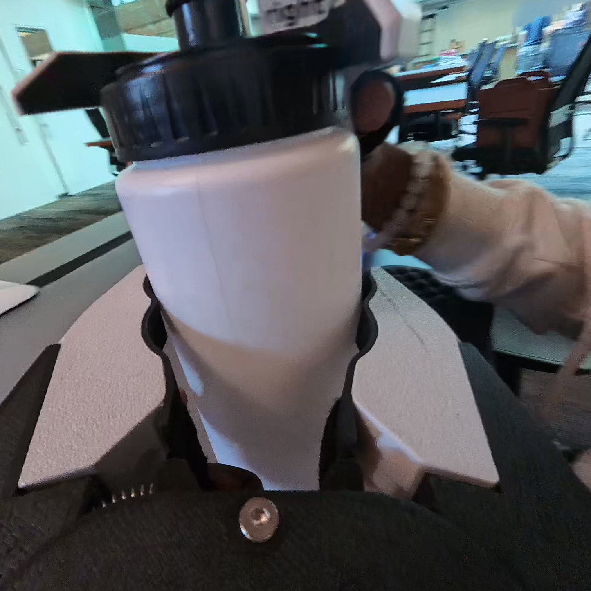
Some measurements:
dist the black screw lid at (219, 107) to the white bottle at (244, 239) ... 2.8 cm
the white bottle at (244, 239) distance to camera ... 7.6 cm
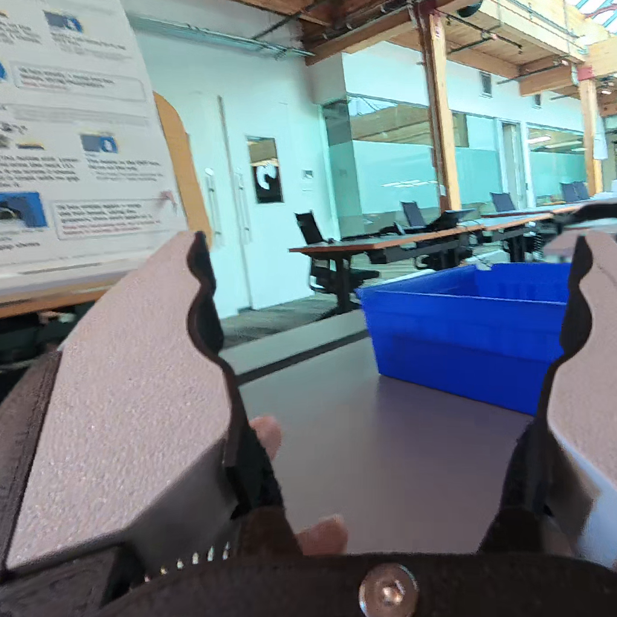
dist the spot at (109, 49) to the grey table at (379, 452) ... 55.2 cm
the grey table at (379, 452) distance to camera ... 38.7 cm
